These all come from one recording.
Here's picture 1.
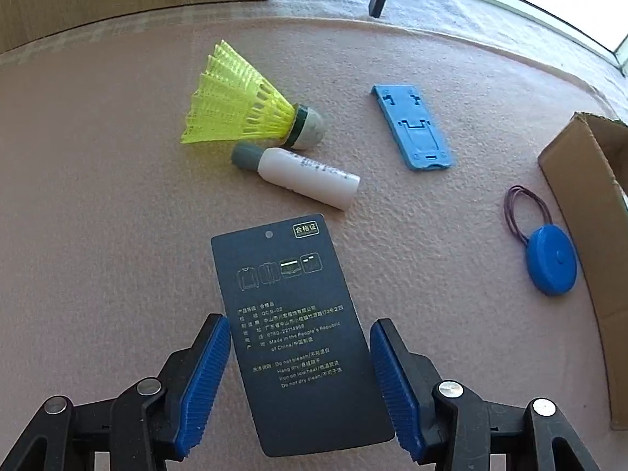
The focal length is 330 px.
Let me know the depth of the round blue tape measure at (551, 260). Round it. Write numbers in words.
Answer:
eighteen centimetres
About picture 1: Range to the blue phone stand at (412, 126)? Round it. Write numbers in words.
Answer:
twenty-two centimetres
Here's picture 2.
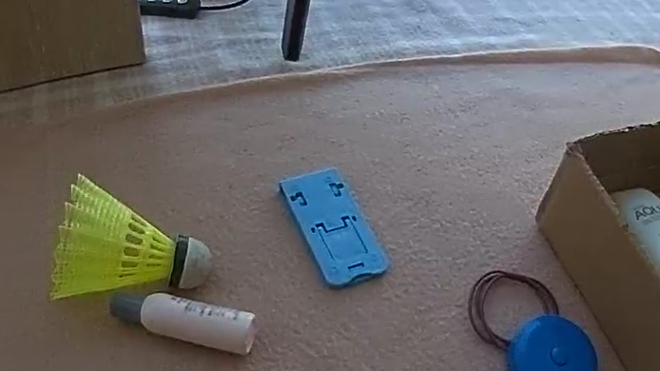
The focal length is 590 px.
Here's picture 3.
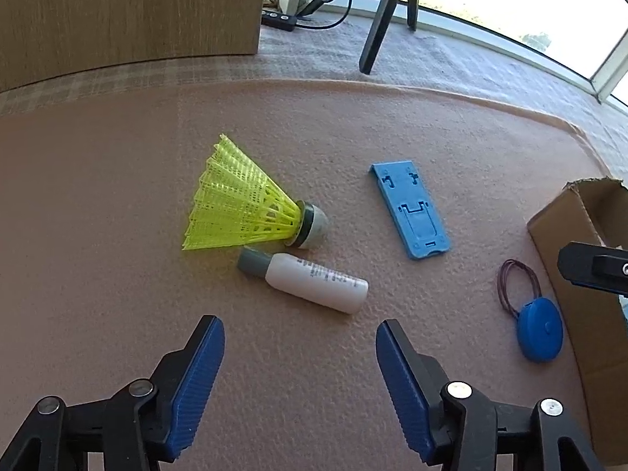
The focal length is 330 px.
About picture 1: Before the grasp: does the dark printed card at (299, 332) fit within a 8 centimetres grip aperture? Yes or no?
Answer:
yes
